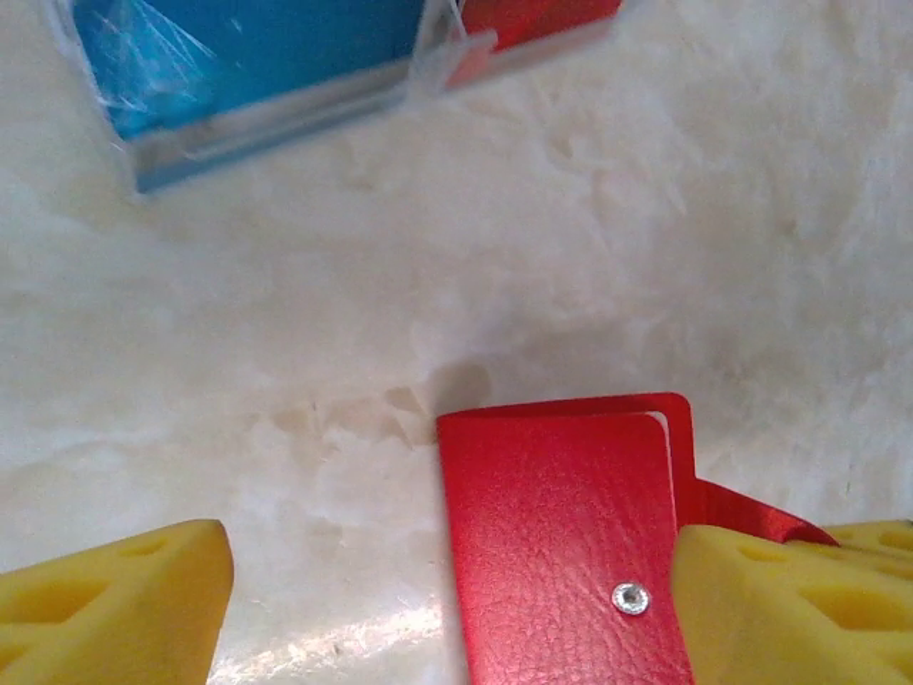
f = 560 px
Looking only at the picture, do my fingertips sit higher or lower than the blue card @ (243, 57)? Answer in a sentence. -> In the picture, the fingertips appear lower than the blue card @ (243, 57).
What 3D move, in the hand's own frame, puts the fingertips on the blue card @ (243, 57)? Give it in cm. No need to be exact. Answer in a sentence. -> The gripper should go 5 cm to the left, 8 cm up and 8 cm forward.
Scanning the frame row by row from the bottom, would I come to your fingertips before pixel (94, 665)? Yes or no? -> No.
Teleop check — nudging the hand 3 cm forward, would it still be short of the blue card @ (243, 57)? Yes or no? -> yes
